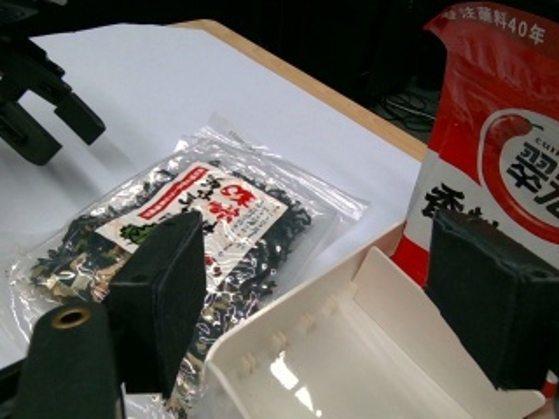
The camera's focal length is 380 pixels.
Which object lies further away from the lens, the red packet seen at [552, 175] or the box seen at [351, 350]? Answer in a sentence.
Comparing how far the red packet seen at [552, 175] and the box seen at [351, 350] are from the camera, the farther is the box.
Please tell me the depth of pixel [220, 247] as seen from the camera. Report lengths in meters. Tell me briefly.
The z-distance from the camera to pixel [220, 247] is 0.285 m.
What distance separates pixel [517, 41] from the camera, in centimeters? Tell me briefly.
The camera is separated from pixel [517, 41] by 16.1 cm.
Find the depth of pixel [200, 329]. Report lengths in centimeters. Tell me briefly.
The range from the camera to pixel [200, 329] is 24.3 cm.
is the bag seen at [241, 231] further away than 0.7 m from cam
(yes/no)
No
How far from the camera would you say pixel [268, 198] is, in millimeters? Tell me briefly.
Measured from the camera, pixel [268, 198] is 338 mm away.
